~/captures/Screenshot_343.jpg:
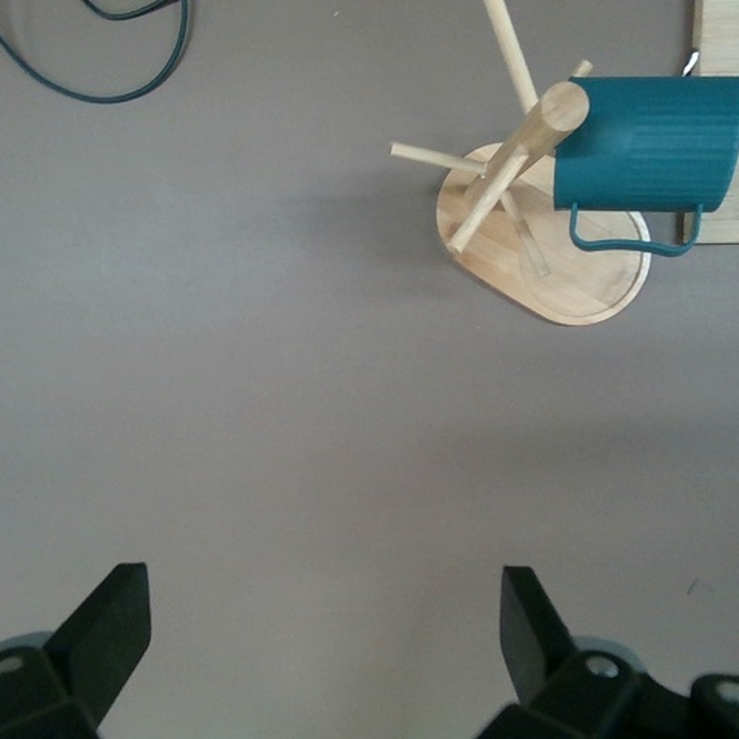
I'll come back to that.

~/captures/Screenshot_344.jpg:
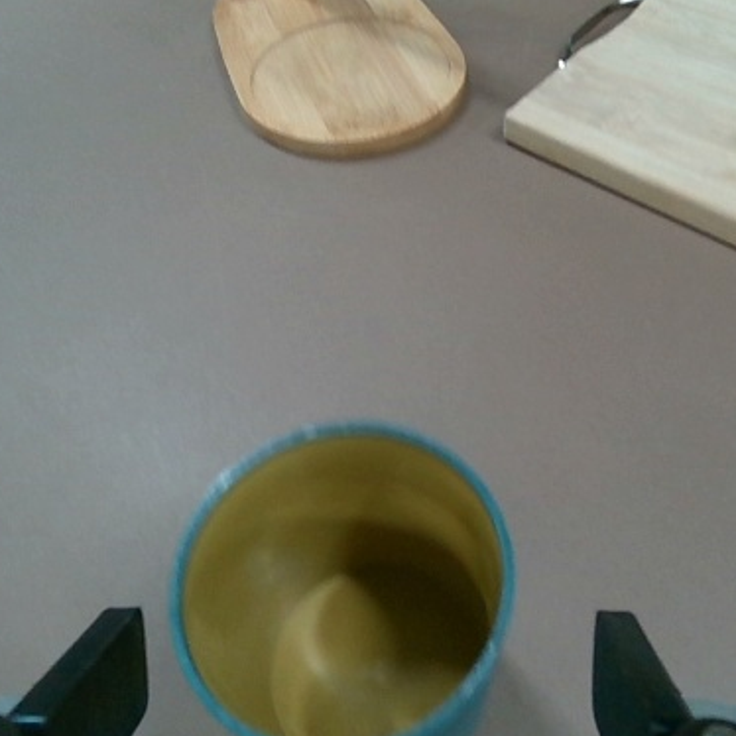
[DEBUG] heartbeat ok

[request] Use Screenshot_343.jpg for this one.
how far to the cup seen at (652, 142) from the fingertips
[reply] About 32.0 cm straight-line.
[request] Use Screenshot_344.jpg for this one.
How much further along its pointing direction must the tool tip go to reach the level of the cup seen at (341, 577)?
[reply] Approximately 9.7 cm.
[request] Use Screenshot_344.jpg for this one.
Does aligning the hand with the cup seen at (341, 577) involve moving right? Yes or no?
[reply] No.
